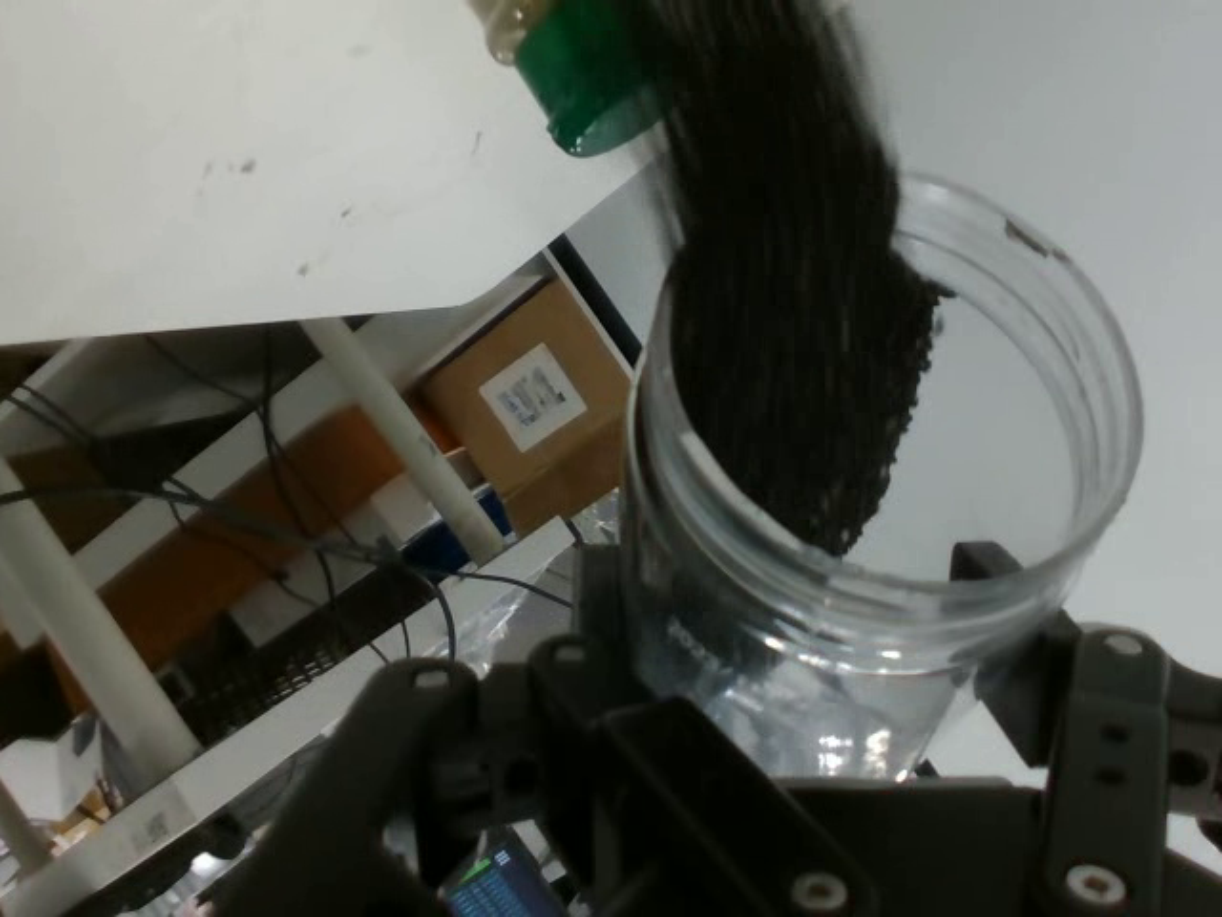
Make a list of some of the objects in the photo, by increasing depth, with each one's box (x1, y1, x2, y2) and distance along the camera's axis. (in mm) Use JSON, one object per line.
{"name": "green bottle", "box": [470, 0, 659, 157], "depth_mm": 249}
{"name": "brown cardboard box", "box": [422, 283, 630, 535], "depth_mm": 1382}

